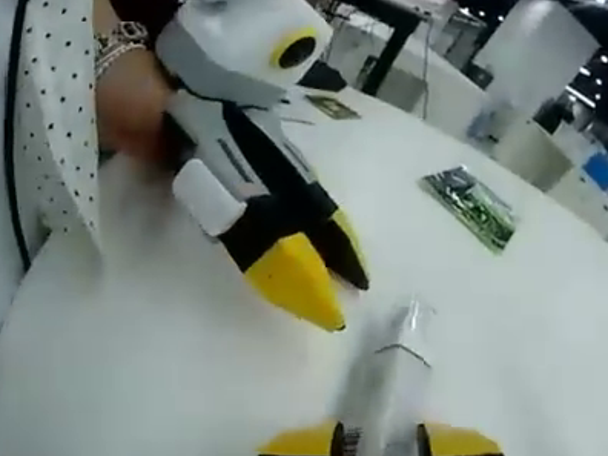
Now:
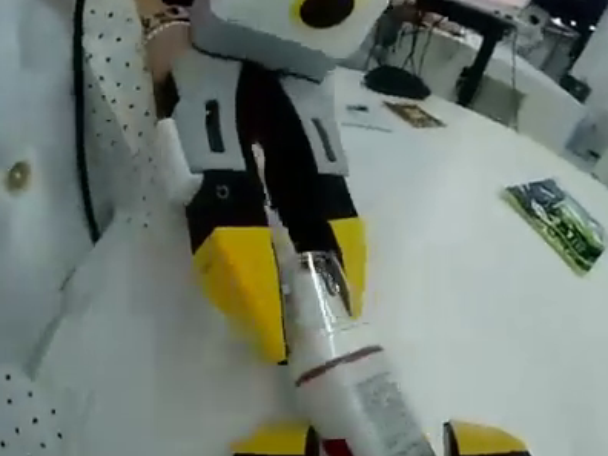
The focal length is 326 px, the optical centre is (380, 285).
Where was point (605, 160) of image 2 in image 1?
[504, 143]
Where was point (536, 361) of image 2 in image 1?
[473, 336]
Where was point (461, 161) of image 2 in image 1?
[384, 156]
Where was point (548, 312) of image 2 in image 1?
[476, 292]
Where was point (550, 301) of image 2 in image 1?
[476, 283]
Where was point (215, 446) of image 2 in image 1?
out of view
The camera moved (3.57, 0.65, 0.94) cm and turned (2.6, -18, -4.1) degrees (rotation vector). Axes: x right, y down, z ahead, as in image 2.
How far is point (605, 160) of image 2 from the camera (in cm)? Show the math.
Same point in image 1: (504, 143)
Lens distortion: too large to triangulate
Depth by eye ≈ 267.8 cm
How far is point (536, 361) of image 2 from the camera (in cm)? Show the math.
Same point in image 1: (473, 336)
Lens distortion: too large to triangulate
Depth by eye ≈ 20.1 cm
